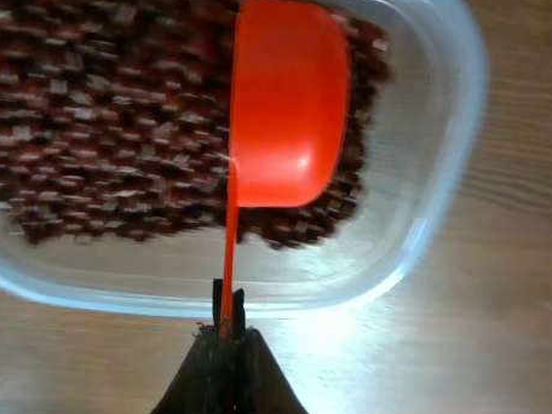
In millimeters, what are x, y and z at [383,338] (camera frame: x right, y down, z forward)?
(71, 87, 270)

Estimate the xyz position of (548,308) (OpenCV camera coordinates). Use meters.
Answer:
(0.175, 0.065, 0.271)

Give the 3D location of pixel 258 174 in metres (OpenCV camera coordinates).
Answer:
(-0.005, -0.009, 0.106)

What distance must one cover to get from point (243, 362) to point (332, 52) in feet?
0.259

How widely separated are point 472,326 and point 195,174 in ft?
0.737

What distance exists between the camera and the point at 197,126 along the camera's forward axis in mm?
132

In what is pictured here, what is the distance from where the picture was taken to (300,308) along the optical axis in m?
0.247

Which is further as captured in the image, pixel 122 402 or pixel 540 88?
pixel 122 402

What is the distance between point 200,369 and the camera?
0.069m

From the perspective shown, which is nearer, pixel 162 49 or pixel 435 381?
pixel 162 49

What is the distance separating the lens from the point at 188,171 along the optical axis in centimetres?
14.1

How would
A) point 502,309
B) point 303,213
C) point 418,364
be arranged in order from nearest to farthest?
point 303,213, point 502,309, point 418,364

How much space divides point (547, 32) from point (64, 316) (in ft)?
0.958

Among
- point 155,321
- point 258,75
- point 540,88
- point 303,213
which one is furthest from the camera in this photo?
point 155,321

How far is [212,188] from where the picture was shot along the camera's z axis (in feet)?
0.482

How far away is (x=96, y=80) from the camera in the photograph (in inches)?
4.61

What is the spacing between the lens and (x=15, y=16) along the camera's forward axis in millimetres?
101

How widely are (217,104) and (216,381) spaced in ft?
0.289

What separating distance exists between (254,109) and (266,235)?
72mm

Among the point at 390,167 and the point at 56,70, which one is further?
the point at 390,167

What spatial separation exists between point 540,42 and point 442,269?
0.127 metres

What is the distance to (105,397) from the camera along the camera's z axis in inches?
10.79

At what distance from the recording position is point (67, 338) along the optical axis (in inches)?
9.50
